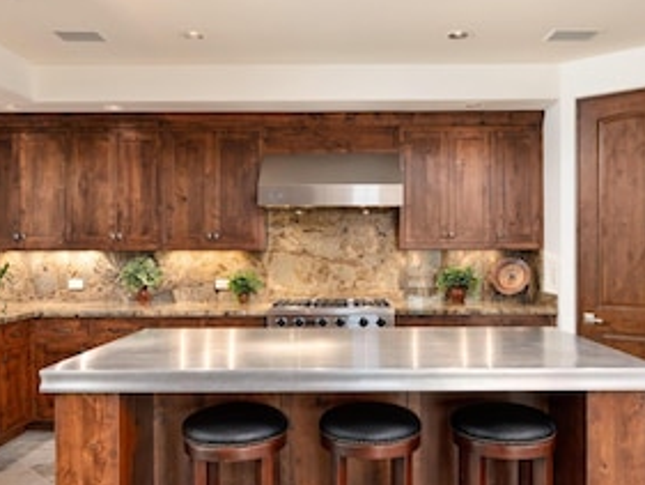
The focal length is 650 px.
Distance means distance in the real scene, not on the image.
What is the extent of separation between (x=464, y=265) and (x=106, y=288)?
3.07 m

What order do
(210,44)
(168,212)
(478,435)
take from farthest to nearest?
(168,212) > (210,44) > (478,435)

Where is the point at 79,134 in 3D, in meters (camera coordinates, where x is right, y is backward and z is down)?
(-1.96, -5.32, -0.87)

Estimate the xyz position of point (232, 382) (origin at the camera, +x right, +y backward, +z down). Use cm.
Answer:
(-30, -222, 48)

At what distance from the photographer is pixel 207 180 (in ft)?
17.3

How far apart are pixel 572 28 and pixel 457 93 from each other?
998 mm

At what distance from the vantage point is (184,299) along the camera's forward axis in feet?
18.4

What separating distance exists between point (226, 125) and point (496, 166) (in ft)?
7.17

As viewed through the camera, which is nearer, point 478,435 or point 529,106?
point 478,435

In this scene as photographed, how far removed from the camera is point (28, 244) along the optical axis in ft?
17.5

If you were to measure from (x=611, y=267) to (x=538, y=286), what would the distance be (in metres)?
0.80

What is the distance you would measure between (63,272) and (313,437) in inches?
145

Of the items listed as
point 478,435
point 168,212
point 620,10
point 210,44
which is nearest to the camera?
point 478,435

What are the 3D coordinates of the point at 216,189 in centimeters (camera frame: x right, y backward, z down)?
(-84, -526, -42)

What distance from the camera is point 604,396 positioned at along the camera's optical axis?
7.50 ft

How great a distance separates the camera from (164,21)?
3.94m

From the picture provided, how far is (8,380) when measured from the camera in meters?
4.65

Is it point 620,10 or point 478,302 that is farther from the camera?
point 478,302

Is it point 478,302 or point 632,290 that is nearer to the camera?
point 632,290

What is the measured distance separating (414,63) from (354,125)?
0.71 m

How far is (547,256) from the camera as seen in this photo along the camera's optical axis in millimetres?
4928

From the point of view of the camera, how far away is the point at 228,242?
5258 mm

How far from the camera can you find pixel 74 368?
2.30 meters
